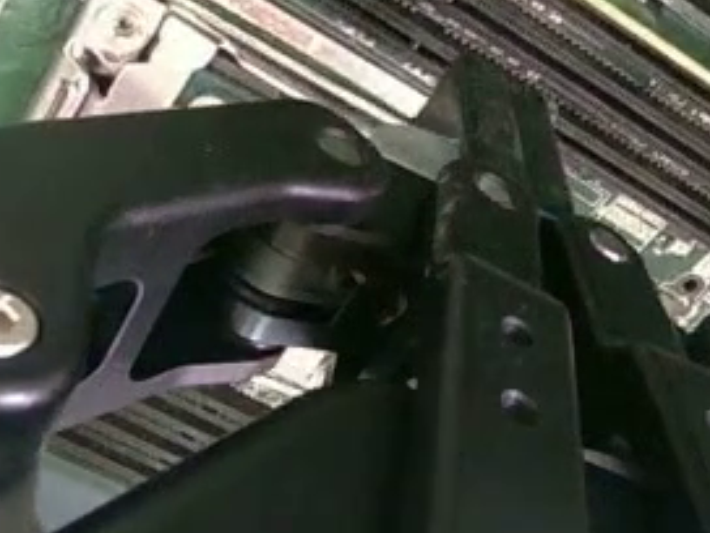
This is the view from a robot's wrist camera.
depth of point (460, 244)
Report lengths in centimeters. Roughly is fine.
It's 11 centimeters away.
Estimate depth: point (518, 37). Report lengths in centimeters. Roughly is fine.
Depth: 17 centimeters.
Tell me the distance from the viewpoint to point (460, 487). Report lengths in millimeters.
It's about 72 millimeters away.
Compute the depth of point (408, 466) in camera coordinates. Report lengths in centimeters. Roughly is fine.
8 centimeters, roughly.
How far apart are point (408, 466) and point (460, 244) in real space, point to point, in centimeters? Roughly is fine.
They're about 3 centimeters apart.
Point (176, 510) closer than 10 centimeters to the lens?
Yes
